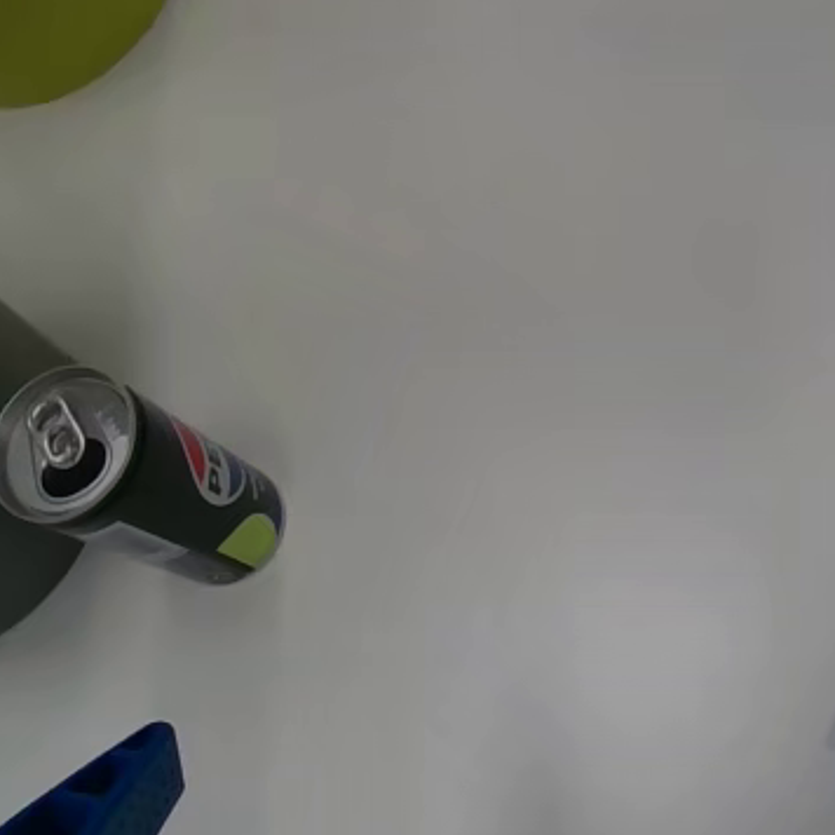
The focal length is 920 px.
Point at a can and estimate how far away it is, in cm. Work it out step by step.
Location: (90, 456)
Edges: (107, 542), (170, 416)
Size in the image = sqrt((170 - 107)^2 + (542 - 416)^2) = 141 px
Physical size: about 4.6 cm
Depth = focal length * physical size / size in the image = 920 * 4.6 / 141 = 30.0 cm
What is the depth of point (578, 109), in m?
0.412
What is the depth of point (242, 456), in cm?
39.6
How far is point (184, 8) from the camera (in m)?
0.481
